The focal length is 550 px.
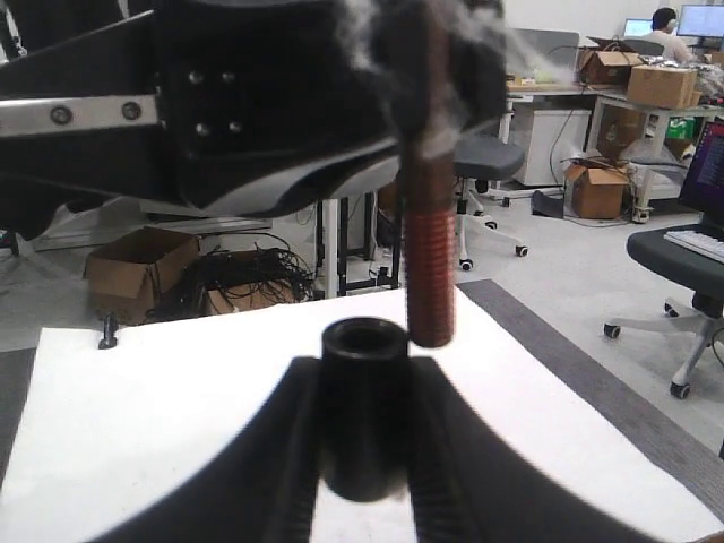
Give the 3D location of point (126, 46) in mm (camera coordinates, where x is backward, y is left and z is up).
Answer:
(-137, 58, 49)

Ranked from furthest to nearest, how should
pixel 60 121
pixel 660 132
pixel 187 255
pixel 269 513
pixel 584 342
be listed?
pixel 660 132
pixel 187 255
pixel 584 342
pixel 60 121
pixel 269 513

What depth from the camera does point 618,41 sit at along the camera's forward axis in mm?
3631

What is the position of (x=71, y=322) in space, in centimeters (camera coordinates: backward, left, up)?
(-210.2, 109.2, -28.9)

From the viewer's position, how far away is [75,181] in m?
0.135

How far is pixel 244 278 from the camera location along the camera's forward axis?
2.083 metres

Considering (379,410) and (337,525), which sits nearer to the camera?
(379,410)

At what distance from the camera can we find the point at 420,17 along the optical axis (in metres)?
0.084

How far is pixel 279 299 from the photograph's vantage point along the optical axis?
198.7 centimetres

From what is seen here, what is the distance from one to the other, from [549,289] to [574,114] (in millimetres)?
1503

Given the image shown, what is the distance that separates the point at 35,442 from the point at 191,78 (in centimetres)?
57.2

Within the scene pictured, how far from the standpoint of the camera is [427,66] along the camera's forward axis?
86 mm

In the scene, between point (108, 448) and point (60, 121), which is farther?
point (108, 448)

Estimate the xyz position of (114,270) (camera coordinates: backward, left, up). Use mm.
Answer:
(-2032, 902, -91)

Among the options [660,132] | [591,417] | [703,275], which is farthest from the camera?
[660,132]

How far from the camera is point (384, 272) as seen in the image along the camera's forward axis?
2.522m

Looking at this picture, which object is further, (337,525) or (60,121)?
(337,525)

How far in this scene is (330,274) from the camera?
83.52 inches

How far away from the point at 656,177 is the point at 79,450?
336.7 cm

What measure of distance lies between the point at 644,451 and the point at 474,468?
593 millimetres

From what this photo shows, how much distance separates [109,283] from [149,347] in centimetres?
147.5

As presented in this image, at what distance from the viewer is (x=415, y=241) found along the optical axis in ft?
0.315

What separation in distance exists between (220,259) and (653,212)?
8.579 ft
